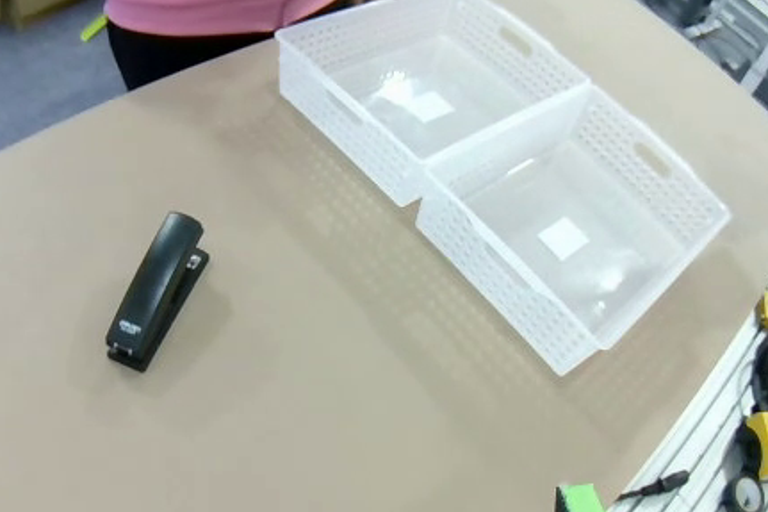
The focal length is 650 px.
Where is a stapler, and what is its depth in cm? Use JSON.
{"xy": [154, 291], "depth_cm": 46.0}
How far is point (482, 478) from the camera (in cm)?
47.8
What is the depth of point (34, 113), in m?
1.82
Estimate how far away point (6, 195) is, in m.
0.54
